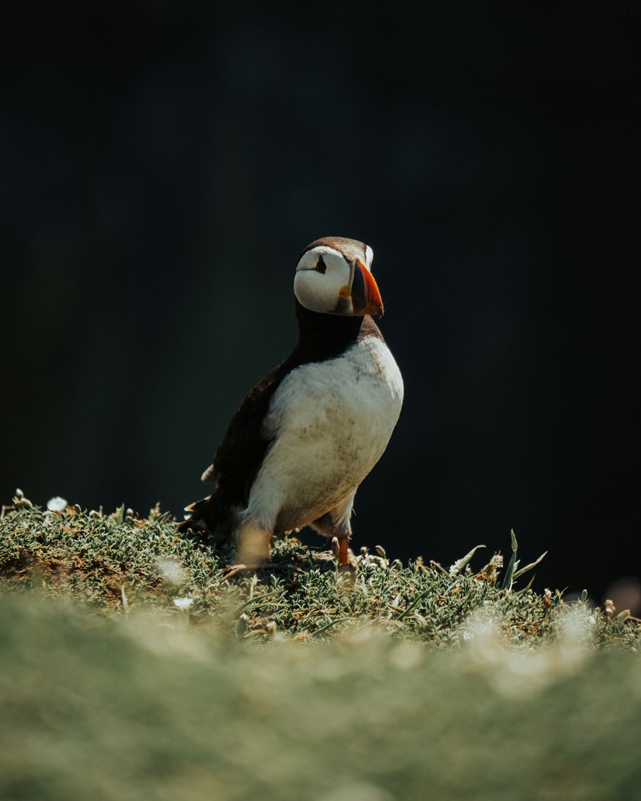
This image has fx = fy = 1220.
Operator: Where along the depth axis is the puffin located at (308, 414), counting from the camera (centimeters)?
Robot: Around 71.8 cm.
